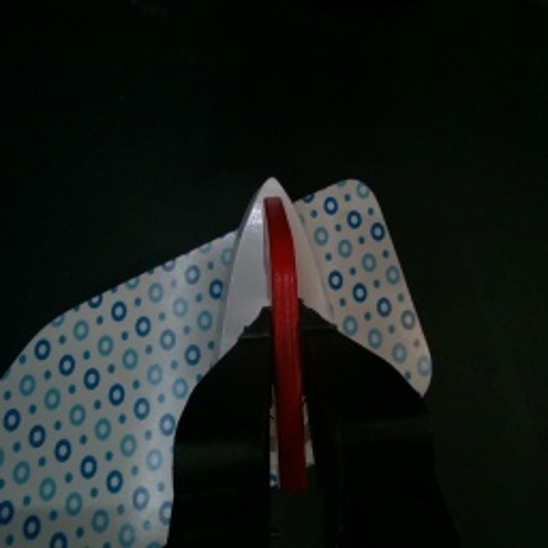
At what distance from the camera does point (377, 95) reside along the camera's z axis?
21.7cm

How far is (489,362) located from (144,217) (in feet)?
0.708

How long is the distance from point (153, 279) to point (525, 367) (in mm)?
224

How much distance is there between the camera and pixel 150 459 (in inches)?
6.94

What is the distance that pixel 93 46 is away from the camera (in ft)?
0.687

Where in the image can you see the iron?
(281, 300)

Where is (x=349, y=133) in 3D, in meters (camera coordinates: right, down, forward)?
(0.047, -0.068, 0.212)

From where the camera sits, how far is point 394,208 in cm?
20.7

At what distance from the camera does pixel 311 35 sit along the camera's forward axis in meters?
0.219

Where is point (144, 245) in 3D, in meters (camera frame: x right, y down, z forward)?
(-0.076, -0.014, 0.195)

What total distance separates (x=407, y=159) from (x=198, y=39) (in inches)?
5.74

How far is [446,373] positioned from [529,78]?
16.5 cm

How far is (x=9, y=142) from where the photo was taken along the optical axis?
0.653ft

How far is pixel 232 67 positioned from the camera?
0.212 m

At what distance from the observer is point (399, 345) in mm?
193
